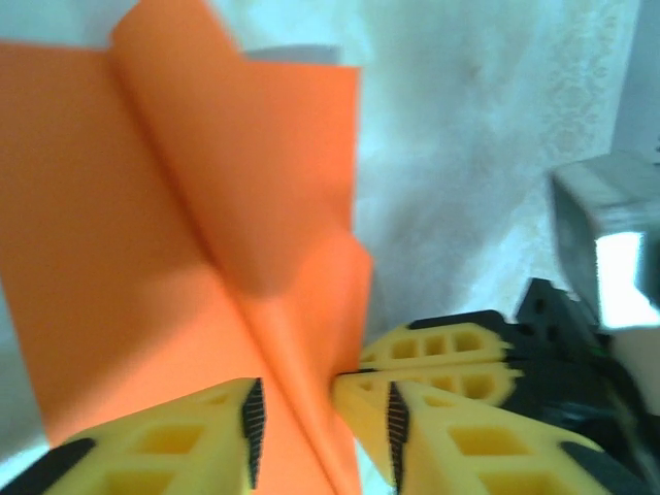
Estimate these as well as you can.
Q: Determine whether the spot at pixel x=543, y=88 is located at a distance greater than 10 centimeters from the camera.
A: Yes
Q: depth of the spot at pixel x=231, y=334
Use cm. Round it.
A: About 12 centimeters
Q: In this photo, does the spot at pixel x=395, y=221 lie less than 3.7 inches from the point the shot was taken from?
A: No
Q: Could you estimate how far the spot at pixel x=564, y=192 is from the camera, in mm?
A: About 116 millimeters
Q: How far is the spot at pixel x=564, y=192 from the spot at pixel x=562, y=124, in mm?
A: About 245 millimeters
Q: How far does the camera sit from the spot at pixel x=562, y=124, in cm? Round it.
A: About 31 centimeters
